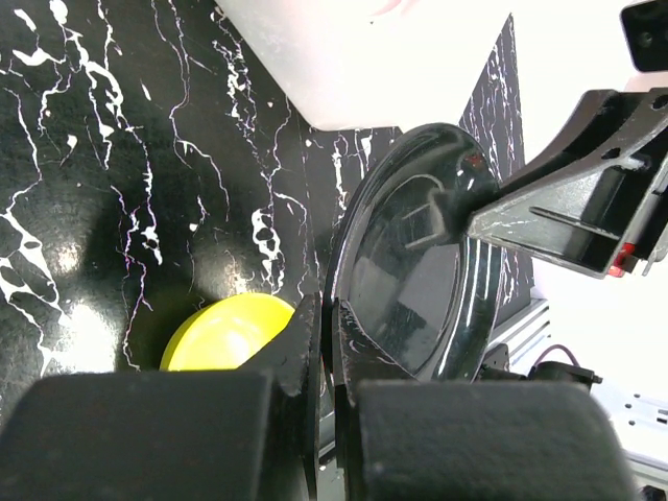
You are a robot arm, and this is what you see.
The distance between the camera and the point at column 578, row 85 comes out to 672 mm.
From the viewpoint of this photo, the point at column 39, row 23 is 231 mm away.
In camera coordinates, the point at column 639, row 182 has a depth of 207 mm.
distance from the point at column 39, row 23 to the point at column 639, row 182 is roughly 341 mm
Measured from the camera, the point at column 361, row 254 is 173 mm away.
